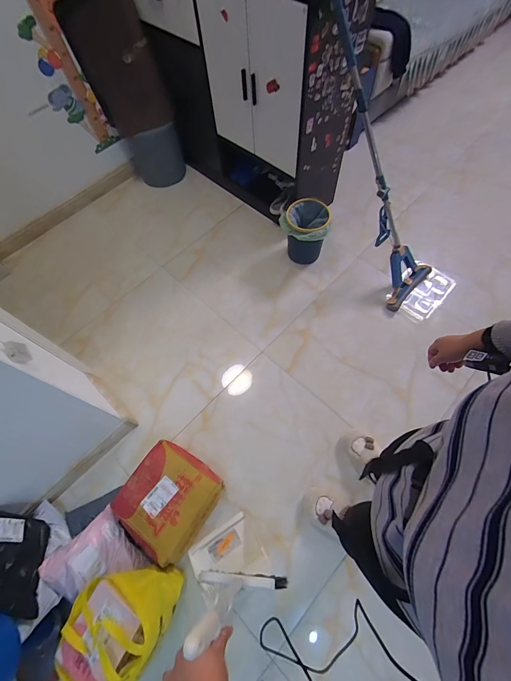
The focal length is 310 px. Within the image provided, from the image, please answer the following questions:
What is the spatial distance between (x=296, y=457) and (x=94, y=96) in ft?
7.018

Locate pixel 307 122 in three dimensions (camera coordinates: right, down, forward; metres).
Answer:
(0.218, -0.917, 1.302)

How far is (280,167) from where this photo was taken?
156.9cm

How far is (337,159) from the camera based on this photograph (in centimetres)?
163.2

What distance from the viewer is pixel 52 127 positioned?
1668 millimetres

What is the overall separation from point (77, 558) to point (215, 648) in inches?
36.36

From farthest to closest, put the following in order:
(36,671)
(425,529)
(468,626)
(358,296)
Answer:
(358,296) > (36,671) > (425,529) > (468,626)

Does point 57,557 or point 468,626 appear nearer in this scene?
point 468,626

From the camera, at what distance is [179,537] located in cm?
109.2

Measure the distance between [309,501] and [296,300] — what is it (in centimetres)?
96.8

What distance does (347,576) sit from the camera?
1136mm

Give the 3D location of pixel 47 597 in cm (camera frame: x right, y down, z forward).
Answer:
(-69.6, 86.1, 104.0)

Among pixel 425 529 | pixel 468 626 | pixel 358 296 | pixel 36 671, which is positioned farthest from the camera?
pixel 358 296

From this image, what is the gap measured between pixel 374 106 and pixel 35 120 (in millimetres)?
2056

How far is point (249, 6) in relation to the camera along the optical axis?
1.072 metres

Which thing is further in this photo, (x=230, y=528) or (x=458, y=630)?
(x=230, y=528)

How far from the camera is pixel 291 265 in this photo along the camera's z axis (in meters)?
1.781

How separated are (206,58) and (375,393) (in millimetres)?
1671

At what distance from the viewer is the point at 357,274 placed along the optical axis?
5.512 ft

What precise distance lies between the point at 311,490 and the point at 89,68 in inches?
92.05

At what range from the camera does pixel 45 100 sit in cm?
156.5

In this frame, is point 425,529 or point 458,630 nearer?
point 458,630

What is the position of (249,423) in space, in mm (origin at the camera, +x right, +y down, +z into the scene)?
(-29, 376, 1400)
